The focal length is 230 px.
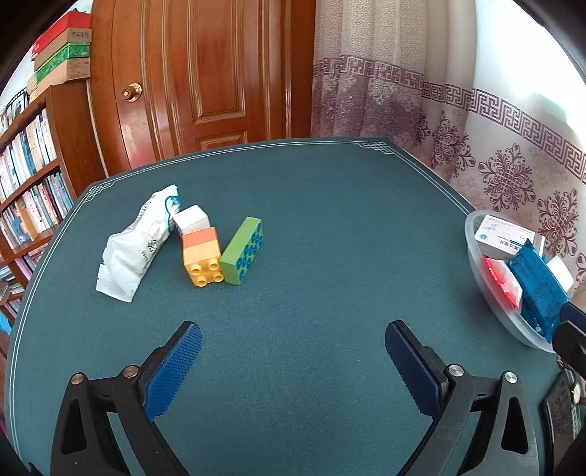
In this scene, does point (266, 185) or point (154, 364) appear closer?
point (154, 364)

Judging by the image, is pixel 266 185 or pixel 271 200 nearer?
pixel 271 200

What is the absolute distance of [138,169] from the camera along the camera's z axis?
1.258ft

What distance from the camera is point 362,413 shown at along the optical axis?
0.121m

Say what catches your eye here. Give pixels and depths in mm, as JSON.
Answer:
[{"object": "green brick", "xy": [241, 251], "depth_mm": 183}, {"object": "orange-and-yellow brick", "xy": [201, 255], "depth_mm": 175}, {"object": "bare green table", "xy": [329, 227], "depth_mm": 250}, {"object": "small white block", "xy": [192, 218], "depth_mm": 211}, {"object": "white packet", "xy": [137, 244], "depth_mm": 172}]

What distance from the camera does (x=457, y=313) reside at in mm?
171

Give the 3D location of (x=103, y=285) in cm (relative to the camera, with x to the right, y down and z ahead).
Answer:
(-18.9, 2.8, 16.3)

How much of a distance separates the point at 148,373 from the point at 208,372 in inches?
3.44

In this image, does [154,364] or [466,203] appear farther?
[466,203]

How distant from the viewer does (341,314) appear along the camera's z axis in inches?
6.93

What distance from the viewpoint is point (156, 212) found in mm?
198

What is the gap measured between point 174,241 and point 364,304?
0.210 metres

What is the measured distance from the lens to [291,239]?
0.772 ft

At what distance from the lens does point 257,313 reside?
0.578 ft

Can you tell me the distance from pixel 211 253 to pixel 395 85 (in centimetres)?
55.3

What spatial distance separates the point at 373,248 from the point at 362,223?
0.042m

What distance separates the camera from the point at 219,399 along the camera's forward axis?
0.126 metres

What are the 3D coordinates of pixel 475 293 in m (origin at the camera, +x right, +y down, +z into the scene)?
(0.196, 0.039, 0.185)
